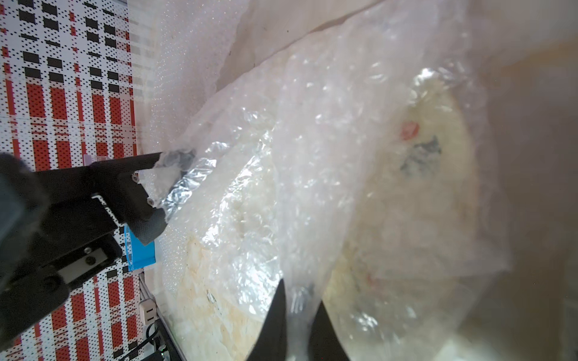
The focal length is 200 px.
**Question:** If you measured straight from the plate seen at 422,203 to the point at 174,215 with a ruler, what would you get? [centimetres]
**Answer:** 16.2

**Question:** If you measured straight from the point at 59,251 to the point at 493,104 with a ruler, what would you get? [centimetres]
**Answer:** 21.7

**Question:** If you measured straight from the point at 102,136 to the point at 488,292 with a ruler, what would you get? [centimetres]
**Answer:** 75.3

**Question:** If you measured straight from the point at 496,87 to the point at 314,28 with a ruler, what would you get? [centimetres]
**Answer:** 9.2

